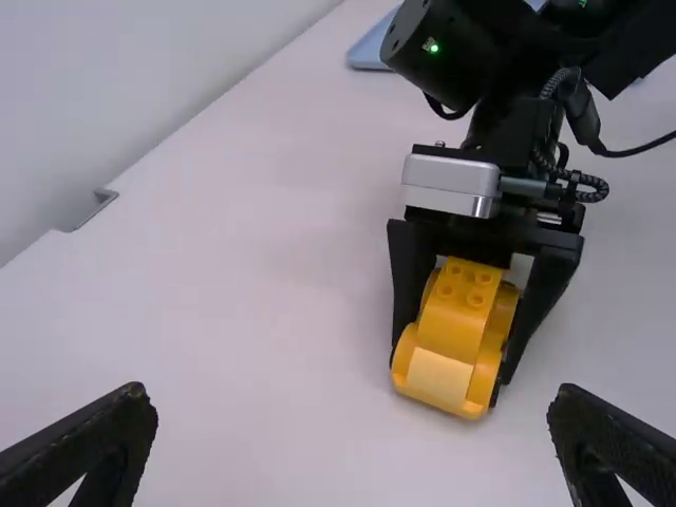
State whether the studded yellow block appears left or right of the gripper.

Right

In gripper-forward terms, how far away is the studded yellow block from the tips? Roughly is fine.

0.10 m

